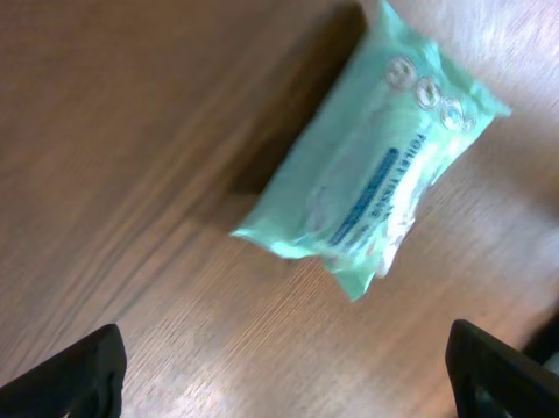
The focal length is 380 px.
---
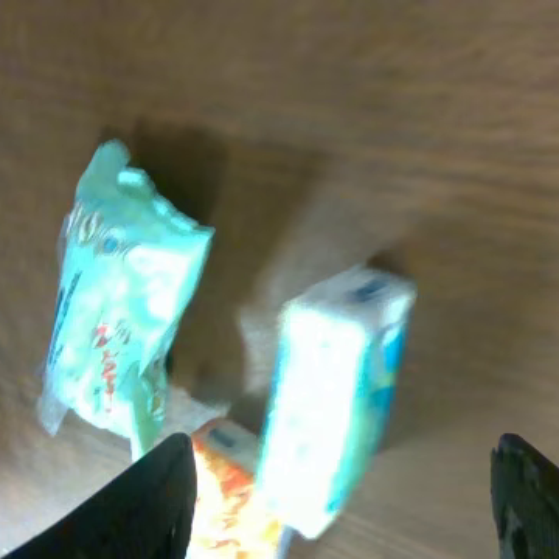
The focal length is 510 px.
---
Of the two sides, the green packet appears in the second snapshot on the left.
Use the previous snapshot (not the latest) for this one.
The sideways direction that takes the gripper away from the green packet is left.
